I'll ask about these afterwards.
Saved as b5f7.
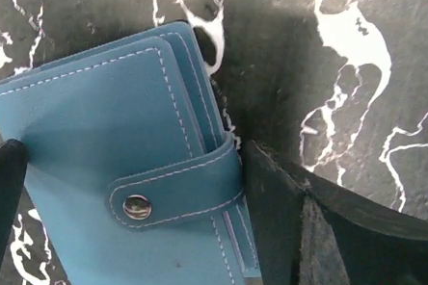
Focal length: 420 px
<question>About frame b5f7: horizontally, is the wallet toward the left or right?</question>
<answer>left</answer>
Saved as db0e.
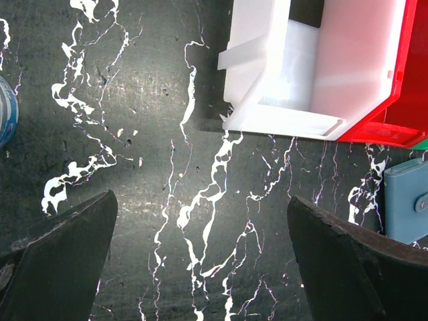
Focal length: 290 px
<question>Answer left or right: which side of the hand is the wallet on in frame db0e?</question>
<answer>right</answer>
